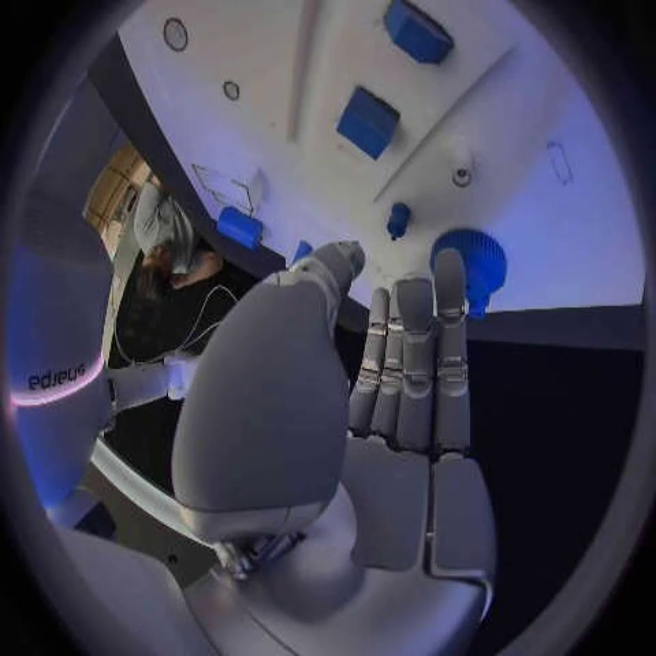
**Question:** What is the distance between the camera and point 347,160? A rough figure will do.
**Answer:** Looks like 10 centimeters.

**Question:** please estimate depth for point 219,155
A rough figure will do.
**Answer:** Looks like 12 centimeters.

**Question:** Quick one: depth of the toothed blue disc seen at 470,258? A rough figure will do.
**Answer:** That's 10 centimeters.

